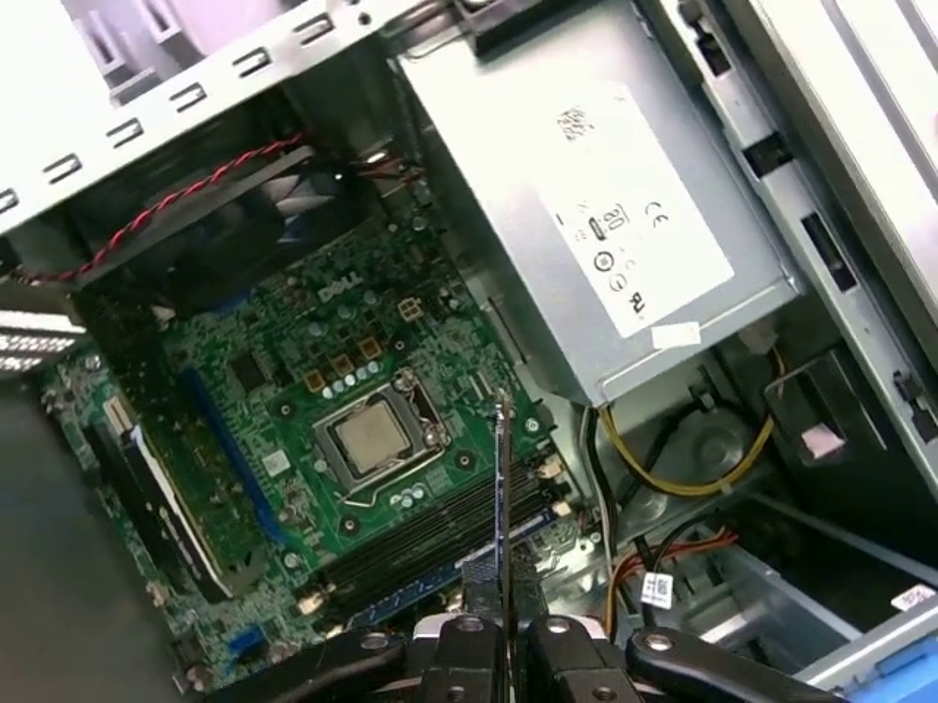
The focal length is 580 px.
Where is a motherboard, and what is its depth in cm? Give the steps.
Location: (285, 447)
Opposite edges: (105, 505), (510, 363)
Span in the image = sqrt((510 - 105)^2 + (505 - 363)^2) = 429 px
Physical span: about 24.6 cm
Distance from the camera = focal length * physical span / span in the image = 580 * 24.6 / 429 = 33.3 cm
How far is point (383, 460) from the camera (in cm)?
32.5
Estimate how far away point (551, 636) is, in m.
0.104
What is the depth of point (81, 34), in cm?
33.4
